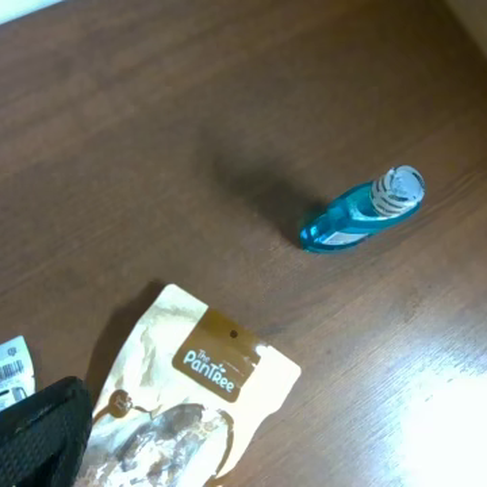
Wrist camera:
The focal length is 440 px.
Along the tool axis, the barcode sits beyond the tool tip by 22.3 cm.
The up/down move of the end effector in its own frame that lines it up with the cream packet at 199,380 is 20.1 cm down.
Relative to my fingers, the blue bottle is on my right.
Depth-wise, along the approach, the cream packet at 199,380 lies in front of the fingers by 22.9 cm.
